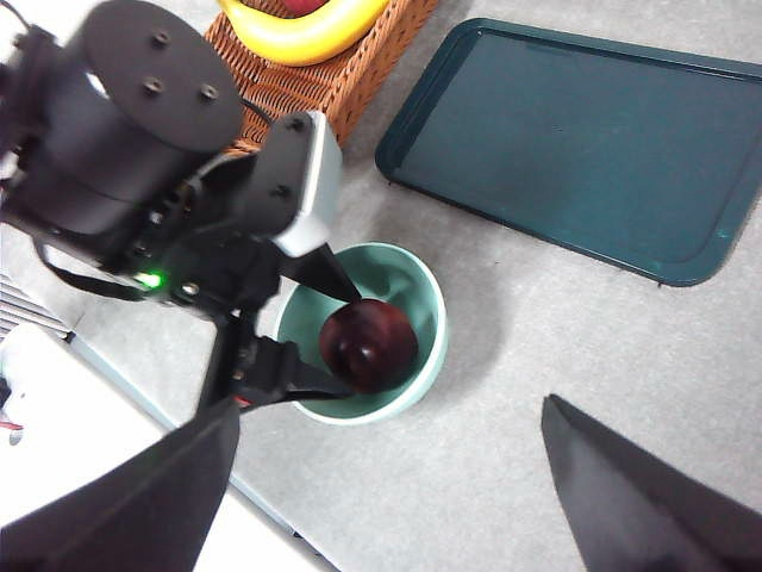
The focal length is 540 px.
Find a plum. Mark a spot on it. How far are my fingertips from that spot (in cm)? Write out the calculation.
Where the fingertips would meet: pixel (394, 413), depth ~ 12.3 cm
Plum: pixel (368, 343), depth ~ 32.6 cm
Forward = object depth - fingertip depth = 32.6 - 12.3 = 20.3 cm
Right of the fingertips ~ -1.4 cm
Down from the fingertips ~ 0.6 cm
Distance = sqrt(forward**2 + right**2 + down**2) = sqrt(20.3**2 + (-1.4)**2 + 0.6**2) = 20.4 cm
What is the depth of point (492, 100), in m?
0.43
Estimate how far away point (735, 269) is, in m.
0.32
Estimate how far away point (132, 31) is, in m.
0.18
